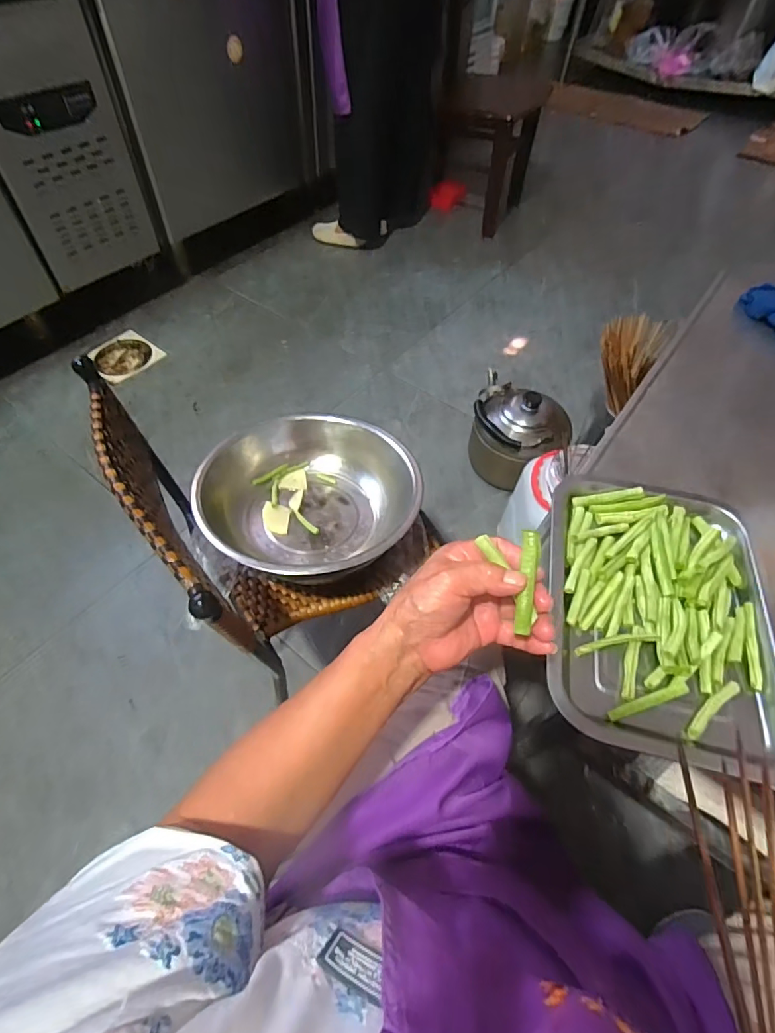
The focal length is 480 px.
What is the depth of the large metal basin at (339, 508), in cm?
65.6
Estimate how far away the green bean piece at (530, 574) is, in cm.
31.6
